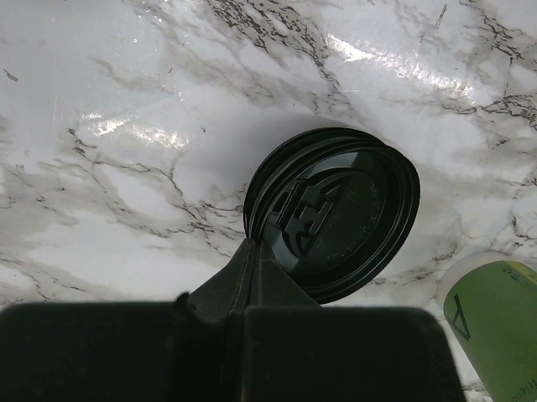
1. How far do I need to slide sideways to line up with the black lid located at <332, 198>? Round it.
4 cm right, roughly.
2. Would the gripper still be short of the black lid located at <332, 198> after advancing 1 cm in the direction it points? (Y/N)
Y
